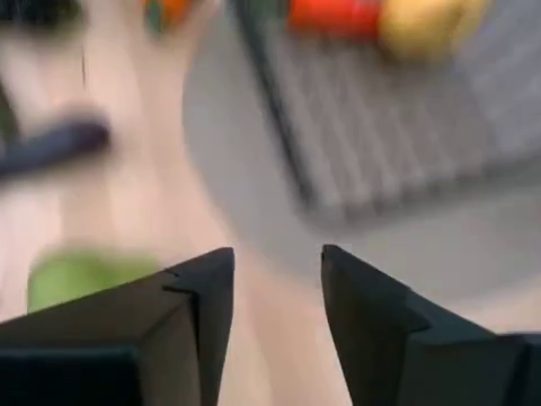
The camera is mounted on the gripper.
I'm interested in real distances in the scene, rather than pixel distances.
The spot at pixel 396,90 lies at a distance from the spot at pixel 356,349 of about 303 millimeters.
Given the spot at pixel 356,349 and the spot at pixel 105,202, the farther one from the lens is the spot at pixel 105,202.
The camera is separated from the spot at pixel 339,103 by 331 millimeters.
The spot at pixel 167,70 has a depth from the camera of 335 millimeters.
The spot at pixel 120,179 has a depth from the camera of 313 millimeters.
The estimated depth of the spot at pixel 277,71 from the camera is 335 millimeters.
